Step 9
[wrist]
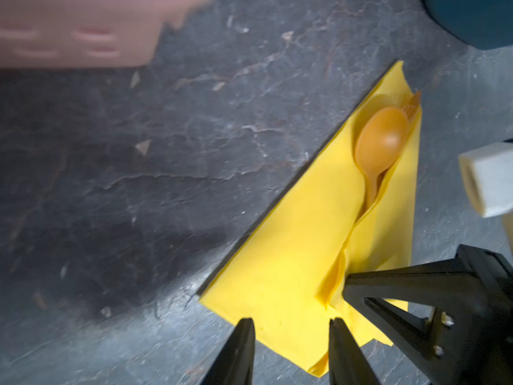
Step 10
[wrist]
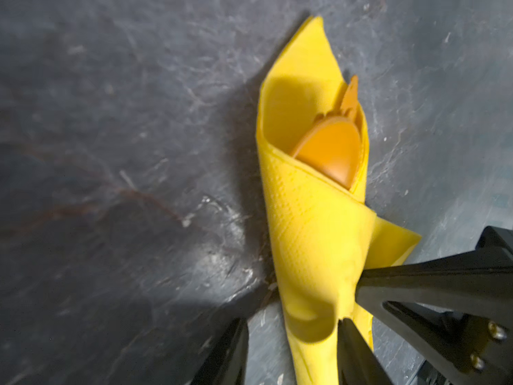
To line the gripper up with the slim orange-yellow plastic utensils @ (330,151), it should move 0.016 m right and 0.065 m up.
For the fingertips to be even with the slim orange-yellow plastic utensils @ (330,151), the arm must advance 0.020 m.
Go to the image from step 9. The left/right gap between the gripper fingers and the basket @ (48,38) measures 0.077 m left.
